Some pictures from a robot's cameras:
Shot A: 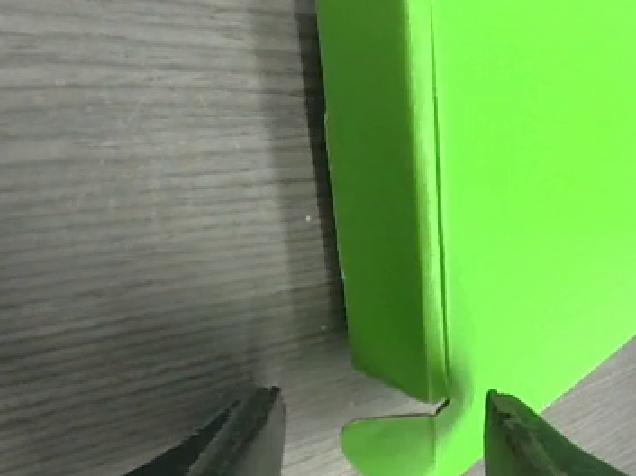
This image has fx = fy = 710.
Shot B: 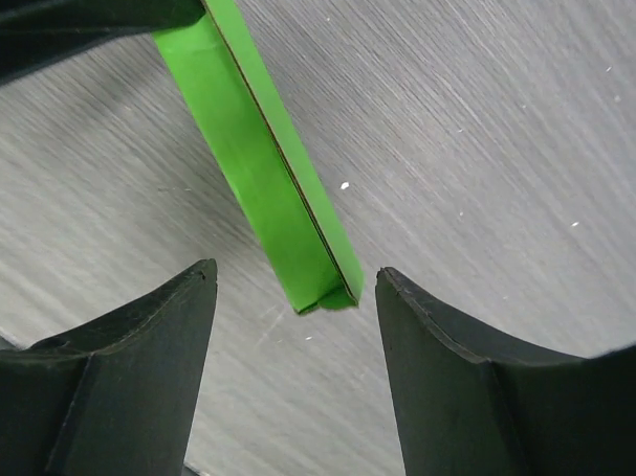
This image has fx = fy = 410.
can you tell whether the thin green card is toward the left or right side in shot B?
left
